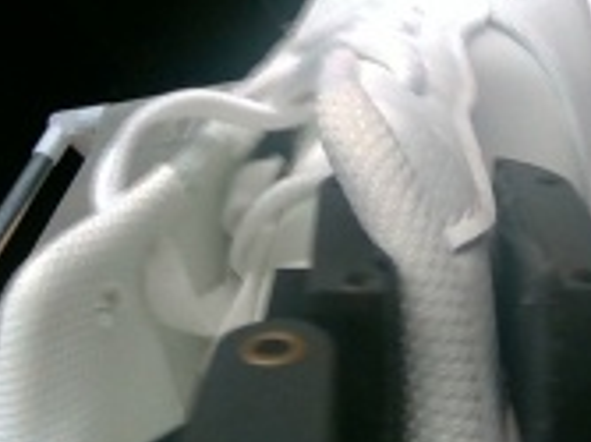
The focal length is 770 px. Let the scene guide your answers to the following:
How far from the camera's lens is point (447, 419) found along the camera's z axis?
0.081 m

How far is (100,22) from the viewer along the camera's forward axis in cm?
138.4

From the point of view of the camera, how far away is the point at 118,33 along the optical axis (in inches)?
55.71

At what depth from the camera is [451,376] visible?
0.270 feet

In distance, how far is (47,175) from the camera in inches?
13.95

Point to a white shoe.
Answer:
(475, 5)

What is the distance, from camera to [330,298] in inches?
3.07
